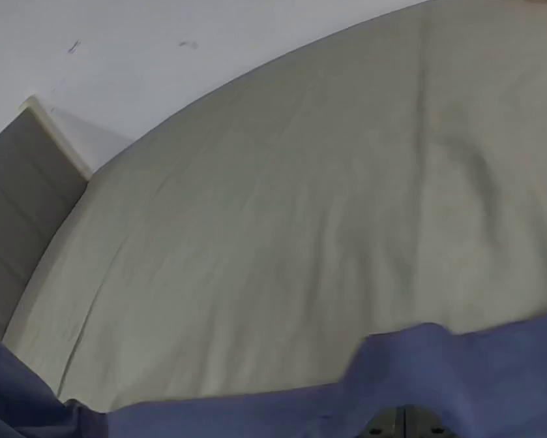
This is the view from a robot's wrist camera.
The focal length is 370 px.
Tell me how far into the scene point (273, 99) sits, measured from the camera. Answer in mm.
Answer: 722
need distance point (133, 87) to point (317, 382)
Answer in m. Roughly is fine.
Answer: 1.16
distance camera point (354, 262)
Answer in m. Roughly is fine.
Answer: 0.30
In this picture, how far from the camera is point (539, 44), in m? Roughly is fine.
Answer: 0.42
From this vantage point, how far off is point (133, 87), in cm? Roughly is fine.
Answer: 114
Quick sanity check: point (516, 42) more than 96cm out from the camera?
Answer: no
